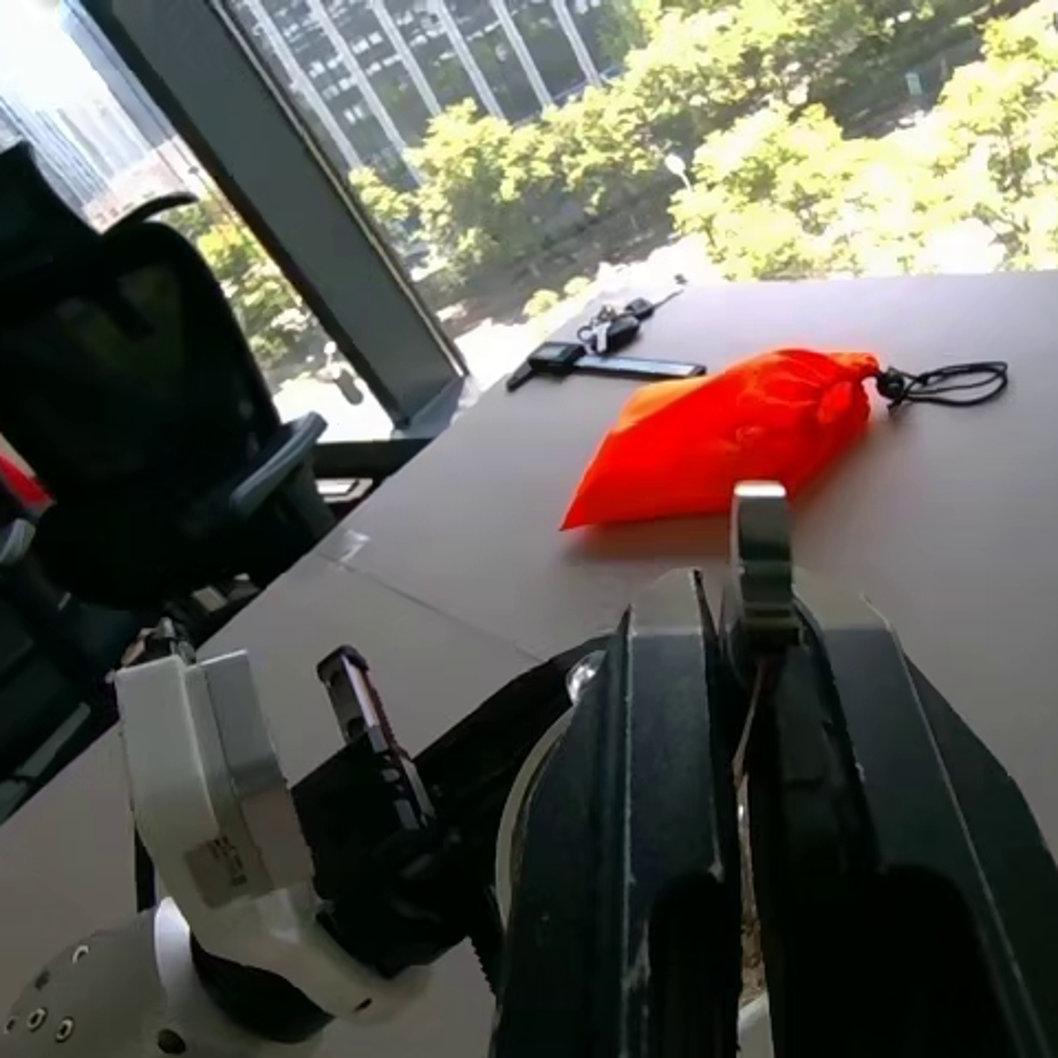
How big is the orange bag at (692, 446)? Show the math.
Actual size: about 17.8 cm
Edge pixels: (585, 474), (867, 401)
Apparent size = sqrt((867 - 585)^2 + (474 - 401)^2) = 291 px
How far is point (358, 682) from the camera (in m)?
0.251
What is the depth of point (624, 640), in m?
0.080
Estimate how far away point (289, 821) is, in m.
0.185
